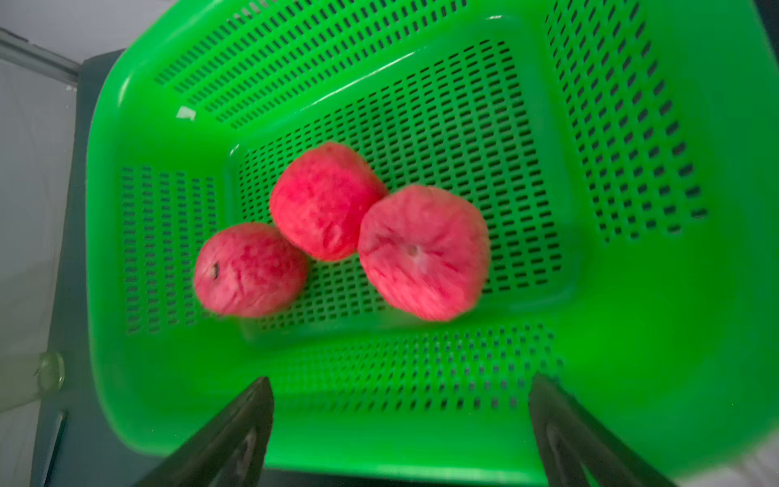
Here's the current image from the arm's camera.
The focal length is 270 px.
What horizontal direction, left or right, takes the green basket at [593, 115] to the wrinkled red apple at [250, 268] in this picture?
left
Advancing 8.1 inches: do the gripper fingertips stop short of the green basket at [593, 115]? Return a boolean.
False
As seen in this image, should the gripper go up or down to move away from the green basket at [593, 115]?
down
If someone slid the wrinkled red apple at [250, 268] over to the green basket at [593, 115], would it travel up or down in the frame?
up
